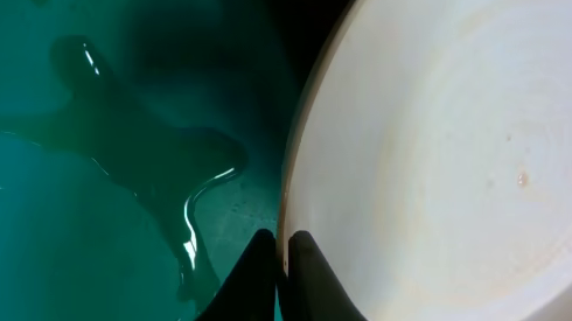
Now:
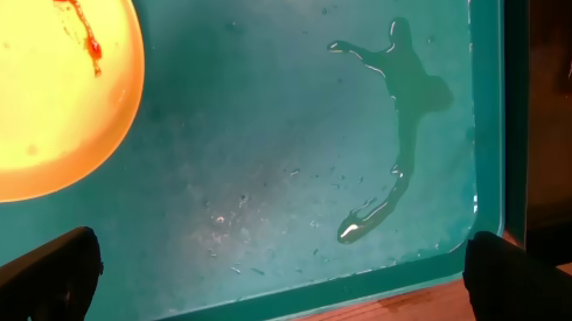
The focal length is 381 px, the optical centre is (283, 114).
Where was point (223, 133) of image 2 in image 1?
out of view
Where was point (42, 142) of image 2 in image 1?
out of view
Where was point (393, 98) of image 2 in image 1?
[124, 183]
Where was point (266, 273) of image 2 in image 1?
out of view
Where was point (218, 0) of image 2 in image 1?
out of view
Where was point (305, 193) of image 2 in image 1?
out of view
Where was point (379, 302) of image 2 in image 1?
out of view
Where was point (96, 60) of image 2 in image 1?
out of view
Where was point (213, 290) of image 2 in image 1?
out of view
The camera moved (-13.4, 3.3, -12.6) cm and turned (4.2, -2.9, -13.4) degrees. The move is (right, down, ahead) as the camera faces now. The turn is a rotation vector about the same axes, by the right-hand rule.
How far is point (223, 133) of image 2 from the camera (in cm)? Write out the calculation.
Match in image 1: out of view, so can't triangulate
Depth by eye ≈ 25.7 cm
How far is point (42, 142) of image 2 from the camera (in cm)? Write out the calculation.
Match in image 1: out of view, so can't triangulate
Depth by eye ≈ 23.8 cm
